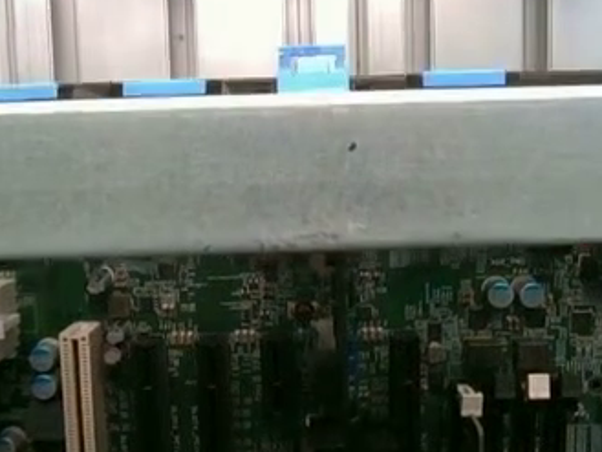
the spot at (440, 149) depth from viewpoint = 7.7 cm
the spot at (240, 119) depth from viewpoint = 7.7 cm
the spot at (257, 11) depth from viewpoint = 24.1 cm
